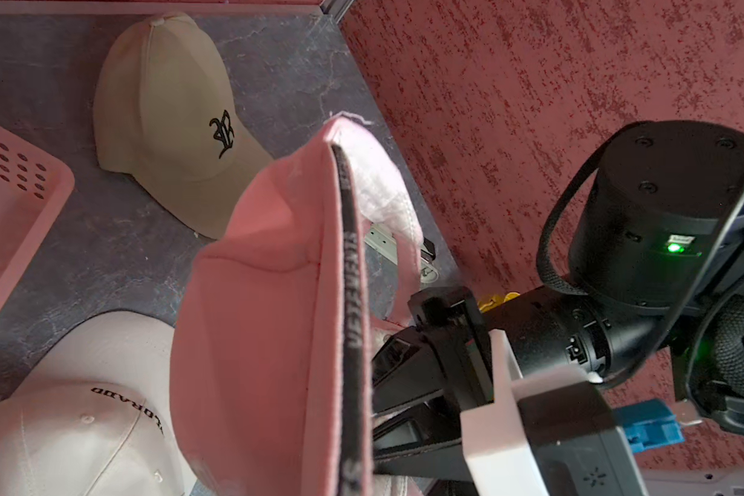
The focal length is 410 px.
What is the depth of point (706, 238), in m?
0.16
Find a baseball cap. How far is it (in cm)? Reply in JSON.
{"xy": [173, 136], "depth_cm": 43.5}
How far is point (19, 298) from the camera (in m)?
0.38
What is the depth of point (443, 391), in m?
0.20
